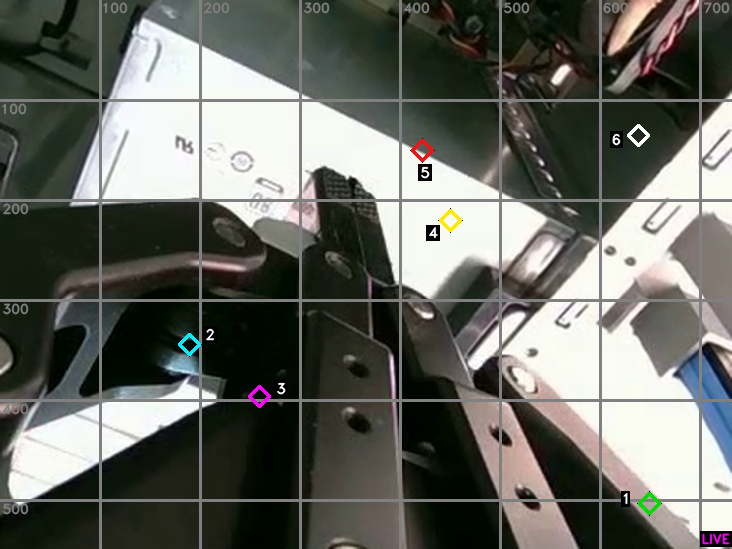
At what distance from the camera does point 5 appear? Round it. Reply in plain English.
I'd say 21 cm.
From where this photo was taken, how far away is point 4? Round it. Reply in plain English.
Somewhere near 22 cm.
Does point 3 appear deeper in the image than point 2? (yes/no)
No
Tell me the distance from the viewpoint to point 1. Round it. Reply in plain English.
10 cm.
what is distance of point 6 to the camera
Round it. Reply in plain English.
Its depth is about 23 cm.
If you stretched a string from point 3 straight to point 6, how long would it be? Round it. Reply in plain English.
Around 18 cm.
